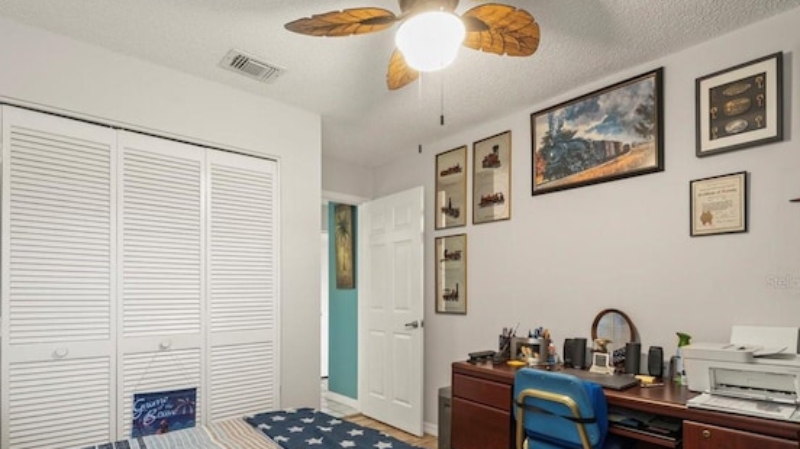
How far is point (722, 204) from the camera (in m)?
2.16
